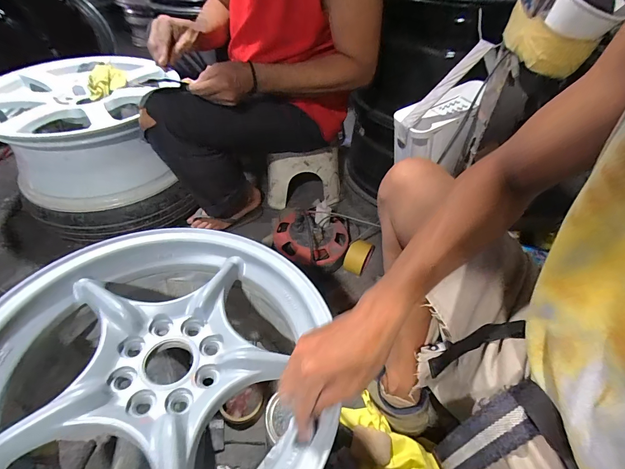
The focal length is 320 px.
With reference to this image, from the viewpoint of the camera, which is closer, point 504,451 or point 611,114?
point 611,114

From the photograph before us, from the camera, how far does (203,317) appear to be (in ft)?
1.393

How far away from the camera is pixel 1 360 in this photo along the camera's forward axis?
35.1cm

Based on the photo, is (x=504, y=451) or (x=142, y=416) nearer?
(x=504, y=451)

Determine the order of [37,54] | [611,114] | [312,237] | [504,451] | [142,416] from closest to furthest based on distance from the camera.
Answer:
[611,114] → [504,451] → [142,416] → [312,237] → [37,54]

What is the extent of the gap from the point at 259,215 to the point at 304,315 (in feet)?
1.937

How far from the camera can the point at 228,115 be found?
66.7 centimetres

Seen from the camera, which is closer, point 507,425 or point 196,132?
point 507,425

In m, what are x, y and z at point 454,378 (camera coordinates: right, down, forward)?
(0.183, 0.186, 0.411)

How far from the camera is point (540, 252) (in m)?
0.676

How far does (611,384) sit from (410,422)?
1.446 ft

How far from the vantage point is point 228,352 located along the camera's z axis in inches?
15.38

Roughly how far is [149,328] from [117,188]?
1.713ft

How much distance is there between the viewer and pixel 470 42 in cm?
71.8

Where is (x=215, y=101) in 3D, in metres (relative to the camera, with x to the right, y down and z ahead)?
(-0.192, -0.263, 0.625)

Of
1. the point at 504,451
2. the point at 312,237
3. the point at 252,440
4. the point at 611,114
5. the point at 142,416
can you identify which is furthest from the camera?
the point at 312,237

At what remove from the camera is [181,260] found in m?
0.500

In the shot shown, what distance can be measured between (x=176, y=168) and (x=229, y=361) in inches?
19.41

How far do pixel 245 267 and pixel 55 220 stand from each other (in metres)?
0.632

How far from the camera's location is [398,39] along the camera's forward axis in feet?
2.372

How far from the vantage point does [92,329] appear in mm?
469

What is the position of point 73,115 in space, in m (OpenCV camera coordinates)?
(-0.551, -0.275, 0.732)

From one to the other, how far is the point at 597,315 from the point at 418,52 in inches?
28.96
